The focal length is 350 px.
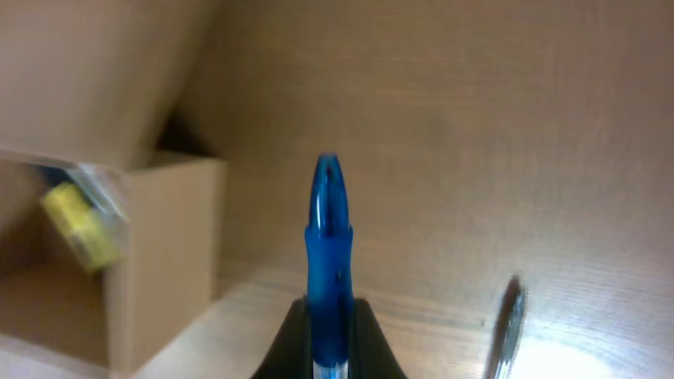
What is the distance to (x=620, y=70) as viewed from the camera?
209 mm

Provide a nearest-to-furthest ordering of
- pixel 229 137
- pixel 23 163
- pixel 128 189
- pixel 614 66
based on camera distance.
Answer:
pixel 128 189 → pixel 614 66 → pixel 229 137 → pixel 23 163

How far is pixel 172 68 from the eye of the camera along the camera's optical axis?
274 millimetres

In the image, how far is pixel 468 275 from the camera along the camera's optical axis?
0.826ft

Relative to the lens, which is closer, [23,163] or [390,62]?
[390,62]

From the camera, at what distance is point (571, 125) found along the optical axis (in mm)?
220

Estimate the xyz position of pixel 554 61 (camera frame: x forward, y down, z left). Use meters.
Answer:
(0.216, -0.080, -0.135)

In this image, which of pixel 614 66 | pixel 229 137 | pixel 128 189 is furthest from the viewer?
pixel 229 137

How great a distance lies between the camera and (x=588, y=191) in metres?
0.225

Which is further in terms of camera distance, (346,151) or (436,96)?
(346,151)

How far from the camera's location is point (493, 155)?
23.4cm

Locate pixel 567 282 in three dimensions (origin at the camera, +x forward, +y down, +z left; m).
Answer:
(0.238, 0.064, -0.157)

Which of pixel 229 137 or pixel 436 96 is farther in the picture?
pixel 229 137

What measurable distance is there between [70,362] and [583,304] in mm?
341

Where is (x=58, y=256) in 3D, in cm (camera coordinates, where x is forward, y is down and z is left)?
(33.6, 6.5, 27.4)

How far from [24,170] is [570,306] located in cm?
46.0

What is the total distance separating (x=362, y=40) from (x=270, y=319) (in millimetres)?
233

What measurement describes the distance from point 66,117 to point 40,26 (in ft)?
0.276

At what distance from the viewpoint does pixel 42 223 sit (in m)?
0.332

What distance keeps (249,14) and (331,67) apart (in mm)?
73

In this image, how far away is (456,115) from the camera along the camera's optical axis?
9.22 inches

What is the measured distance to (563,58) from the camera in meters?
0.214
